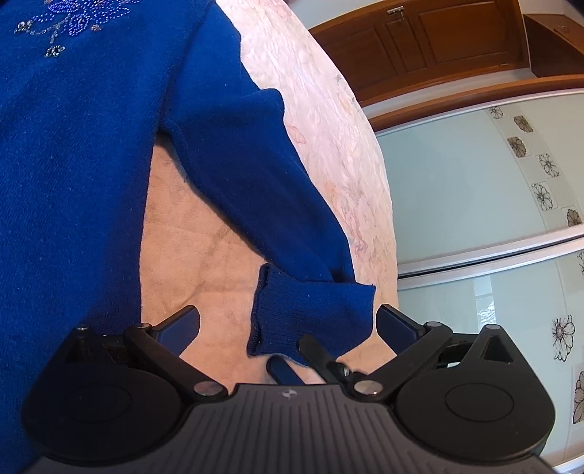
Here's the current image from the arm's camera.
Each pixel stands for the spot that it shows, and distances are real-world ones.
Measured point to point, pixel (401,240) and pixel (123,39) are 96 centimetres apart.
In this image, the depth of pixel (123,39) is roughly 11 centimetres.
Pixel (116,101) lies at roughly 11 centimetres from the camera.
